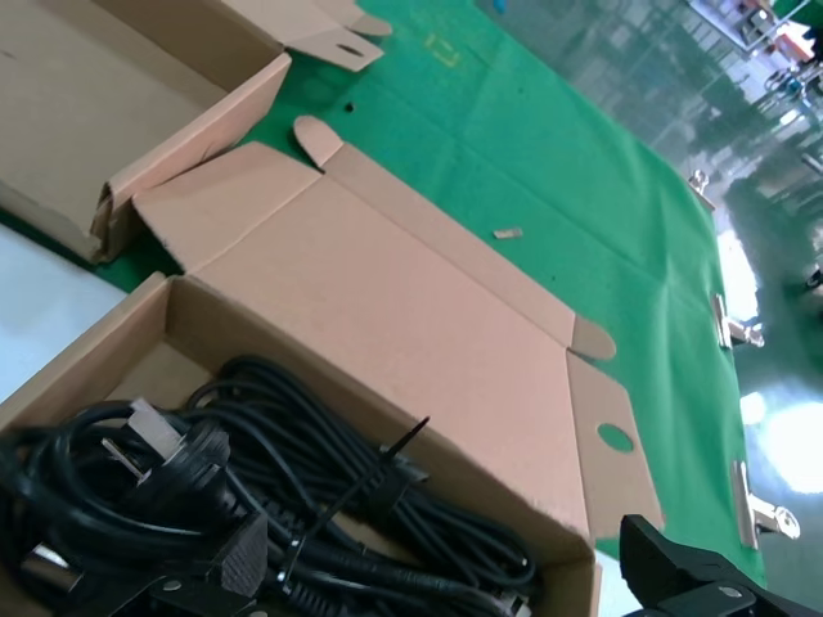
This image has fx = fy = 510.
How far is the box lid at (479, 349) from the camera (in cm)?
31.1
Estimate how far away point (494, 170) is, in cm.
48.8
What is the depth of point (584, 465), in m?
0.294
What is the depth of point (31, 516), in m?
0.179
